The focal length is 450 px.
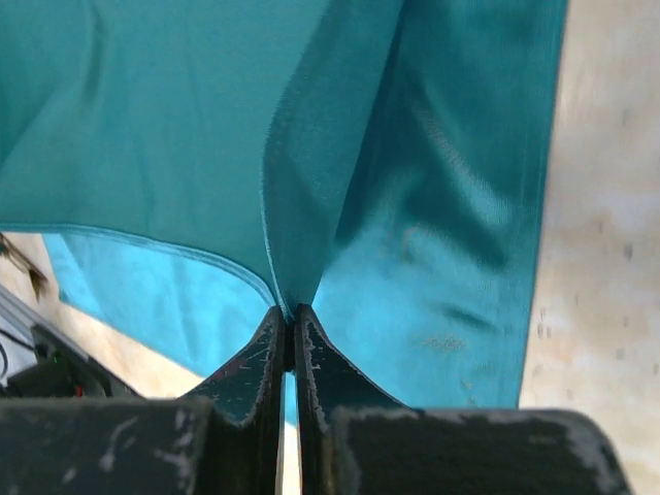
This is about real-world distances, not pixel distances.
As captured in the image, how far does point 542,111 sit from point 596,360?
0.088 meters

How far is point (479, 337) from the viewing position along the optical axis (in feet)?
0.606

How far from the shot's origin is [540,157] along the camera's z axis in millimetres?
148

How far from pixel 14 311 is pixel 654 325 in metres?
0.766

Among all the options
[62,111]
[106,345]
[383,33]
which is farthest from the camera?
[106,345]

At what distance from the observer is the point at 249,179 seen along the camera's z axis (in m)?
0.229

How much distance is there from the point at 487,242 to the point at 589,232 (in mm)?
33

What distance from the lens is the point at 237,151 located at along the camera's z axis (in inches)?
8.93

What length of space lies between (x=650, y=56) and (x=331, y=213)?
0.103 metres

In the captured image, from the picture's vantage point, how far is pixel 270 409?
0.066 meters

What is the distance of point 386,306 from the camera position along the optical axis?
208 mm

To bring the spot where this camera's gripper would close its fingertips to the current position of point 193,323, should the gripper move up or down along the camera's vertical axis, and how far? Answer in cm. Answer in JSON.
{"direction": "down", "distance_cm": 3.4}

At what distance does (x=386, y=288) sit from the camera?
204 mm

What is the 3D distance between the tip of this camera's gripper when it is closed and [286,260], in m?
0.018

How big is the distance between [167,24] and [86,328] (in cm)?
37.2

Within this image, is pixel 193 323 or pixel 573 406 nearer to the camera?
pixel 573 406

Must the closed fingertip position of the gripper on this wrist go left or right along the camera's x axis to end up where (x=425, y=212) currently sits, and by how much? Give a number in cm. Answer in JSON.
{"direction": "right", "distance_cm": 5.0}

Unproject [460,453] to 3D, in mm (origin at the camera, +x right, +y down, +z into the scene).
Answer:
(9, 14, 31)

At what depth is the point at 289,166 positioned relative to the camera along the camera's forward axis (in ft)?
0.493

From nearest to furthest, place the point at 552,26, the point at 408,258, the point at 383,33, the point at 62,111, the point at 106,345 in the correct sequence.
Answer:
the point at 552,26
the point at 383,33
the point at 408,258
the point at 62,111
the point at 106,345

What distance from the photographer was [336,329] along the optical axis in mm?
233

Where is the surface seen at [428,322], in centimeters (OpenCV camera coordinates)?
(4.3, 3.3, 19.7)

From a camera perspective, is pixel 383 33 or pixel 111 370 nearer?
pixel 383 33

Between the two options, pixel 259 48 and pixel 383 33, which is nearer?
pixel 383 33

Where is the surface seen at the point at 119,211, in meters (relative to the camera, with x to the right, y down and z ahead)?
(-0.144, -0.024, 0.295)

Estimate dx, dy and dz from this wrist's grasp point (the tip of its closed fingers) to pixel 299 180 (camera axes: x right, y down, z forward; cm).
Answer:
(0.2, -4.4, 0.6)

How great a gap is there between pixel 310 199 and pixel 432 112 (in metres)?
0.054
